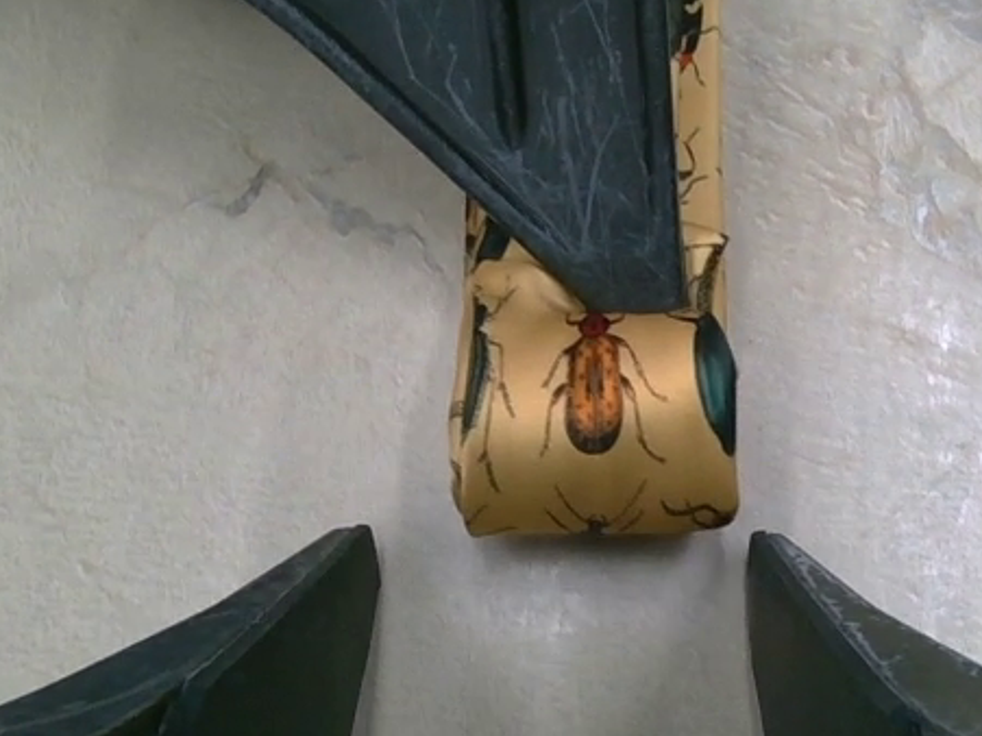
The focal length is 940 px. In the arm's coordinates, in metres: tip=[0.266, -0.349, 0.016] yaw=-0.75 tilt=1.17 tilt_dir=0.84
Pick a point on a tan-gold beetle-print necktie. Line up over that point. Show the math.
Tan-gold beetle-print necktie: at (588, 390)
Spot straight below the gripper: (558, 554)
Gap right in the picture: about 0.006 m
Gap up in the picture: about 0.019 m
Picture right, in the arm's axes = (cos(yaw), sin(yaw)) = (cos(-0.75), sin(-0.75)) = (0.732, -0.682)
Picture up, in the arm's axes = (-sin(yaw), cos(yaw)) = (0.682, 0.732)
Move = gap right * picture right + gap up * picture up = 0.006 * (0.732, -0.682) + 0.019 * (0.682, 0.732) = (0.017, 0.010) m
Target = tip + move = (0.266, -0.349) + (0.017, 0.010) = (0.283, -0.339) m
Length of the move = sqrt(0.017^2 + 0.010^2) = 0.01972 m
Lined up already (within 0.02 m)? 0.01972 < 0.02, so yes
